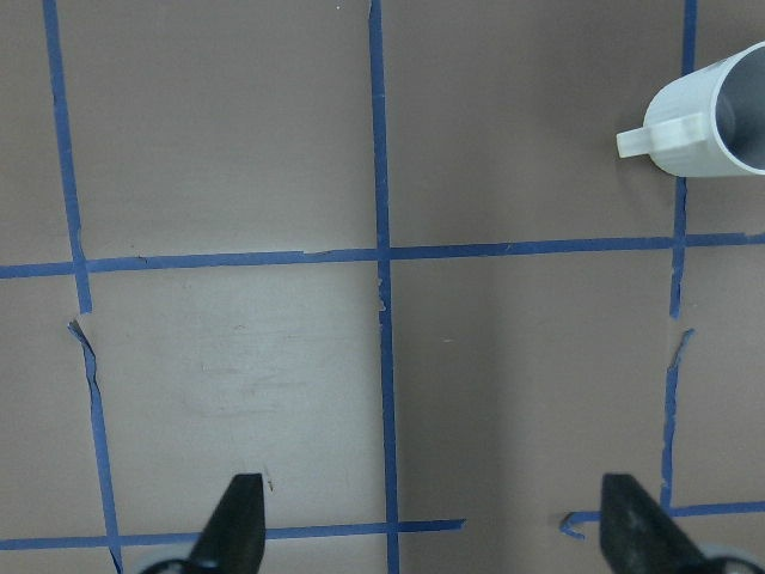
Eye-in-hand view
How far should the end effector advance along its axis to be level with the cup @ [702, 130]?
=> Around 20.1 centimeters
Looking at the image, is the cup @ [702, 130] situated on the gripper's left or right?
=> Right
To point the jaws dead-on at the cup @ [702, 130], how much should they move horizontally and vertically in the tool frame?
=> Right: 18.7 centimeters and up: 13.7 centimeters
